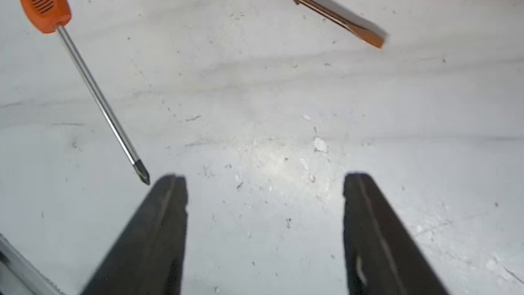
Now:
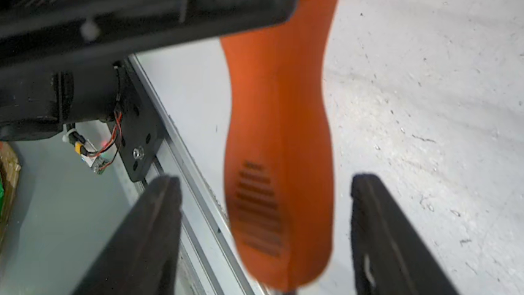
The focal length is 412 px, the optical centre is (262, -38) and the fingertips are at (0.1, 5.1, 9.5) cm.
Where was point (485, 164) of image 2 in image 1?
[233, 113]
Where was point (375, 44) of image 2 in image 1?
[144, 58]
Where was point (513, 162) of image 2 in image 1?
[248, 100]
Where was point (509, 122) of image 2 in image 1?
[238, 71]
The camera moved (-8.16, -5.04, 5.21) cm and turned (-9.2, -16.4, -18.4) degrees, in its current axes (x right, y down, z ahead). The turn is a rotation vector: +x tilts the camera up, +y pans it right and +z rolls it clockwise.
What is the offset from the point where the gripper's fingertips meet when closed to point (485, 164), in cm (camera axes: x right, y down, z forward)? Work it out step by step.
Same point in image 1: (233, 113)
Lens distortion: small
Corrected for the turn = (233, 113) rotated by (9.2, 16.4, 18.4) degrees = (315, 45)
Disparity in x = 315 - 485 = -170 px
Pixels from centre = 315 - 262 = 53 px
Depth = (focal length * move right - pixels from centre * move ahead) / disparity = (412 * (-8.16) - 53 * 5.21) / (-170) = (-3361.92 - 276.13) / (-170) = -3638.05 / (-170) = 21.4 cm
Right of the camera ≈ 11.6 cm
Down from the camera ≈ 9.8 cm
Offset = (right, down, depth) - fingertips = (11.6, 9.8, 21.4) - (0.1, 5.1, 9.5) = (11.5, 4.7, 11.9) cm
Between the fingers? no
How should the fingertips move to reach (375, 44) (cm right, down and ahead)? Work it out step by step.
Same point in image 1: (144, 58)
Lens distortion: small
Corrected for the turn = (144, 58) rotated by (9.2, 16.4, 18.4) degrees = (252, -33)
Disparity in x = 252 - 375 = -123 px
Pixels from centre = 252 - 262 = -10 px
Depth = (focal length * move right - pixels from centre * move ahead) / disparity = (412 * (-8.16) - (-10) * 5.21) / (-123) = (-3361.92 - (-52.1)) / (-123) = -3309.82 / (-123) = 26.9 cm
Right of the camera ≈ 7.4 cm
Down from the camera ≈ 5.0 cm
Offset = (right, down, depth) - fingertips = (7.4, 5.0, 26.9) - (0.1, 5.1, 9.5) = (7.3, -0.1, 17.4) cm
Between the fingers? no
